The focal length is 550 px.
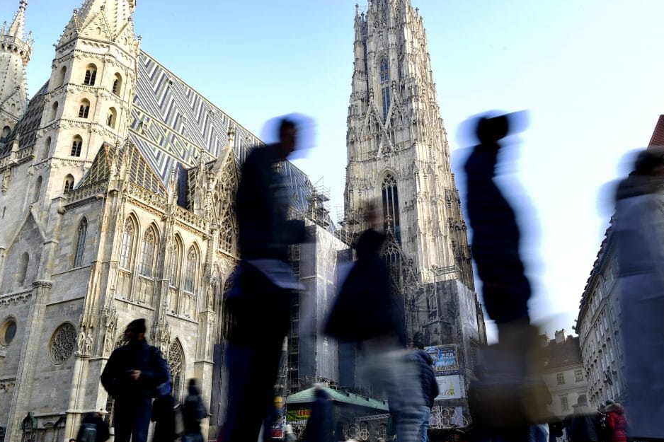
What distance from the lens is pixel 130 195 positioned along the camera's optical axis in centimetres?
2363

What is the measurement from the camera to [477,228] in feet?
12.0

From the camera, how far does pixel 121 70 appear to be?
28601 millimetres

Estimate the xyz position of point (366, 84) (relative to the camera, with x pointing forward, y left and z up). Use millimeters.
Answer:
(47586, -2949, 11742)

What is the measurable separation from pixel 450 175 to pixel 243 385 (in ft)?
143

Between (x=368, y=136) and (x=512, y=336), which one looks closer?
(x=512, y=336)

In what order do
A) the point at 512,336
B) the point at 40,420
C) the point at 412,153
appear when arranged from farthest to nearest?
the point at 412,153 → the point at 40,420 → the point at 512,336

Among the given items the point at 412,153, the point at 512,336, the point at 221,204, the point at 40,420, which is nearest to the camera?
the point at 512,336

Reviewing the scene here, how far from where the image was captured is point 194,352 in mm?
24949

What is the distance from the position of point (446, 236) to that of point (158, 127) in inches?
799

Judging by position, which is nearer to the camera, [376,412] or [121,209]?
[121,209]

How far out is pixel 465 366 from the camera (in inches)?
1276

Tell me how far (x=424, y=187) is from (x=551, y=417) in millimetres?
36745

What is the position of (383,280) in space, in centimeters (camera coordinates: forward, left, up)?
(405, -38, -43)

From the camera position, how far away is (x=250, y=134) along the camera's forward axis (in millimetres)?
46389

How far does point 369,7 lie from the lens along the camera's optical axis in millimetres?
51978

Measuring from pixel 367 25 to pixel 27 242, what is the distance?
122 ft

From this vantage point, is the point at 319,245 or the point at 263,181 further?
the point at 319,245

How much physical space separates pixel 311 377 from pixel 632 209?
25.6 metres

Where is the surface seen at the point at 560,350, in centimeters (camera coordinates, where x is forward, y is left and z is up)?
(5411, -2224, -1261)

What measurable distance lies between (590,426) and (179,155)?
28.4 meters

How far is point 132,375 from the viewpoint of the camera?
15.0 feet

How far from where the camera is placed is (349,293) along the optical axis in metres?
4.05
